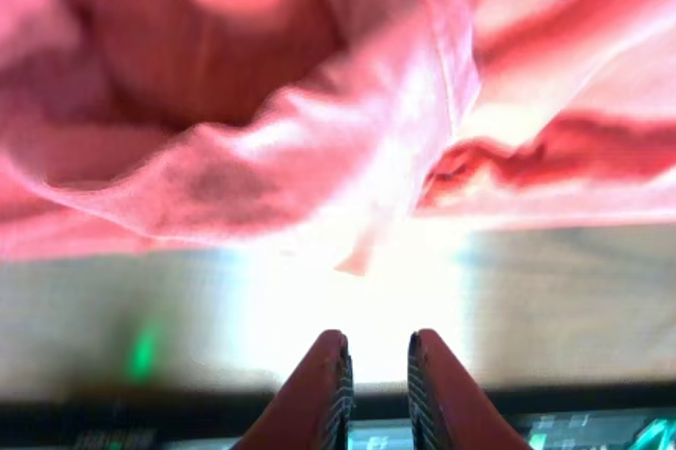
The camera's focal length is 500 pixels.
Give the two-axis move, ignoring depth, that centers the gripper on the red fabric at [174, 86]. In mm, please.
left: 71 millimetres; up: 26 millimetres

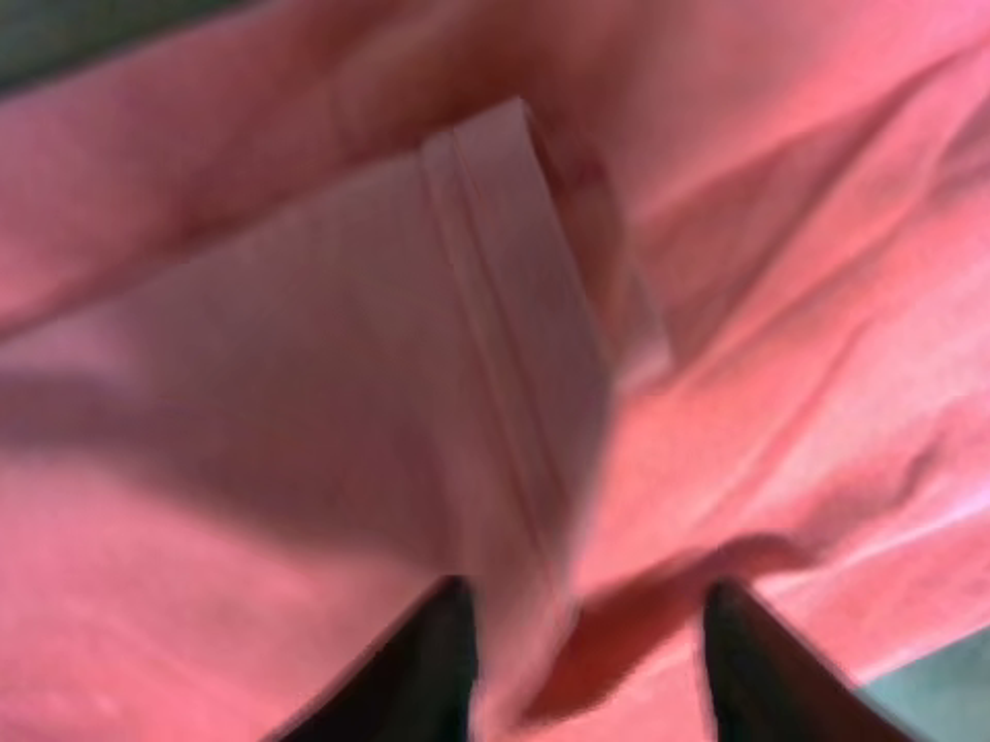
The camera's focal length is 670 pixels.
Give the two-axis move, ignoring depth, that centers the gripper on the red fabric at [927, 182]. In mm, please.
right: 73 millimetres; up: 46 millimetres

